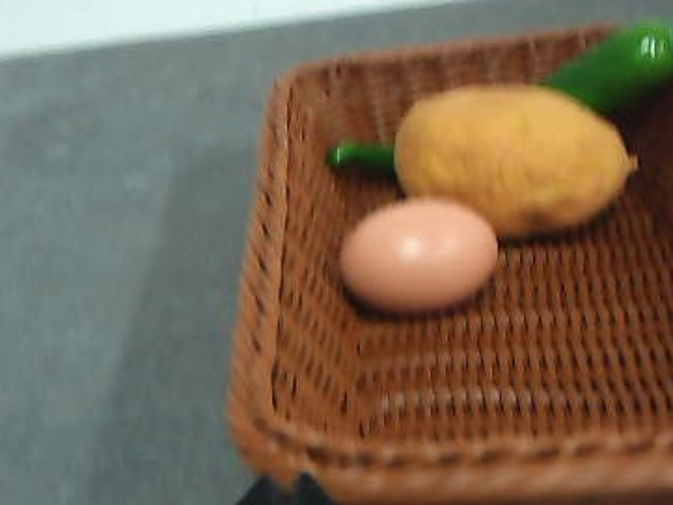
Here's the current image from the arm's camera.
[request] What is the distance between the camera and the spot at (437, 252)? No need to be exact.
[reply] Approx. 31 centimeters
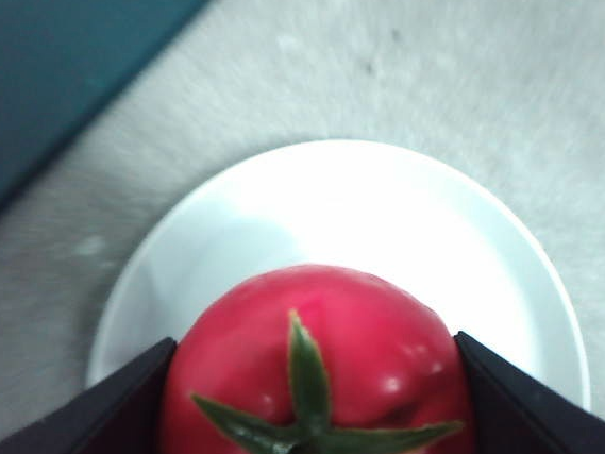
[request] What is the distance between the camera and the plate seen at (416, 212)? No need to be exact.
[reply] Approx. 21 centimeters
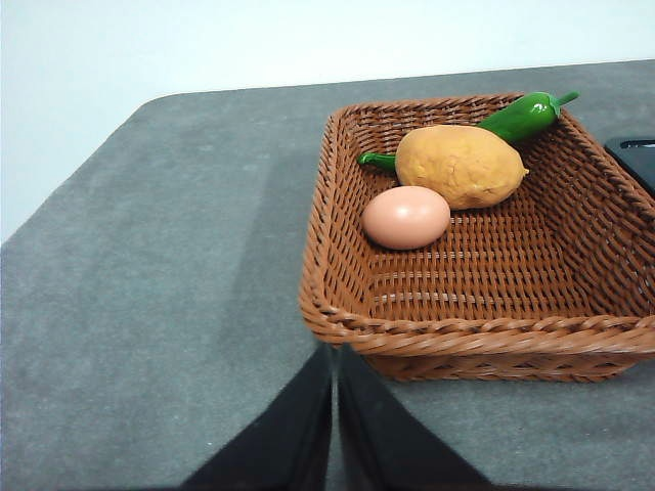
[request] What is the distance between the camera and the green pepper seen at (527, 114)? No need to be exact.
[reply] Approx. 37 centimeters
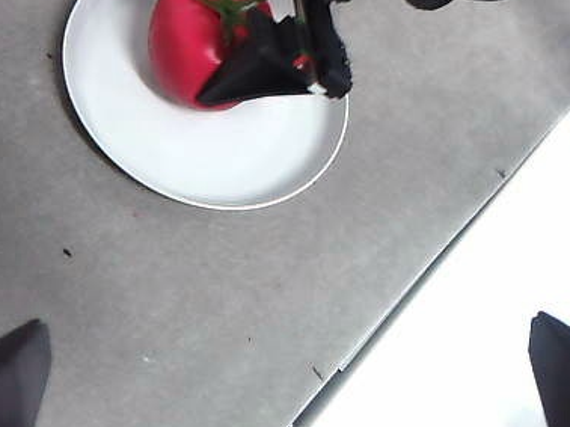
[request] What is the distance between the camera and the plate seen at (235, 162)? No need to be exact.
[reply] Approx. 43 centimeters
